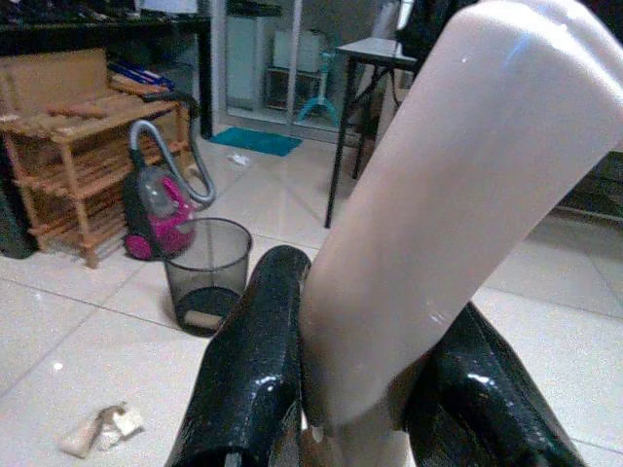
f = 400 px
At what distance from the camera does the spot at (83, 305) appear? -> About 1096 mm.
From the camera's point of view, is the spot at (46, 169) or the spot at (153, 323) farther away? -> The spot at (46, 169).
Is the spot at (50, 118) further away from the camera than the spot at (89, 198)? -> No.
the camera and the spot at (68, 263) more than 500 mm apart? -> Yes.
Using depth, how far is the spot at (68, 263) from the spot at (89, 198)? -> About 216 mm.
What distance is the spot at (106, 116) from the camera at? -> About 1144 mm.
